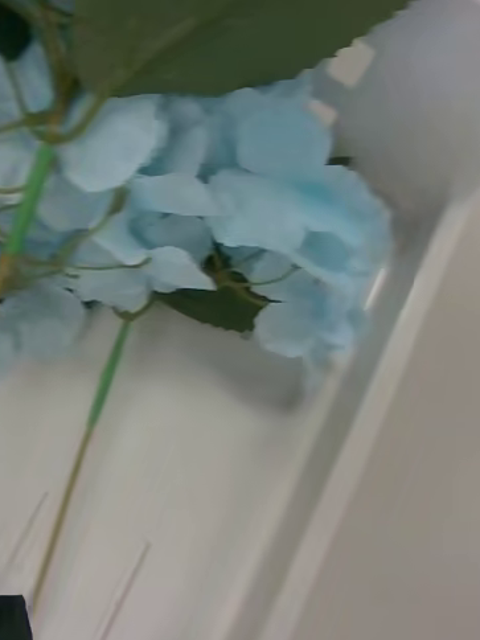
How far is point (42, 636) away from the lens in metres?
0.220

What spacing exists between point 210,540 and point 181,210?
0.501 ft

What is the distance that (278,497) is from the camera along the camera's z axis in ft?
0.809

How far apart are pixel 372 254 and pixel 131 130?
0.317 ft

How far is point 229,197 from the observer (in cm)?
18.0

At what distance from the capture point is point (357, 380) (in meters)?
0.249

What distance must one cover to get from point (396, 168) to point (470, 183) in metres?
0.036

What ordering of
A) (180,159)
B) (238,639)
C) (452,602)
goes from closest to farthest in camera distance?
(180,159) → (238,639) → (452,602)

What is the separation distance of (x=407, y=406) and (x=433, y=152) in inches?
5.08

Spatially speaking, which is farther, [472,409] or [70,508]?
[472,409]

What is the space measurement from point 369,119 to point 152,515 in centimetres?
20.8

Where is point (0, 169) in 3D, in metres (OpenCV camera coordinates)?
(-0.070, -0.044, 0.158)

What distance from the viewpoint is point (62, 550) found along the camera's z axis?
228 mm

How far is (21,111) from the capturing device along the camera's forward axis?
6.10 inches

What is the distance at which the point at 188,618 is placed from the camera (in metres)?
0.231

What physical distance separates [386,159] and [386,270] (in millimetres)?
56

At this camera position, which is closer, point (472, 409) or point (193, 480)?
point (193, 480)

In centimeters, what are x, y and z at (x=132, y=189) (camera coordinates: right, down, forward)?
(-3.4, -4.2, 17.2)

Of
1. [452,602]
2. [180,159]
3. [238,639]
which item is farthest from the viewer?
[452,602]

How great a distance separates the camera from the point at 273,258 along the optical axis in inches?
8.06

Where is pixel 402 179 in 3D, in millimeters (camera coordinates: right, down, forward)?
(82, -71, 263)

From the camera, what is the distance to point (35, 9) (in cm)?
14.9
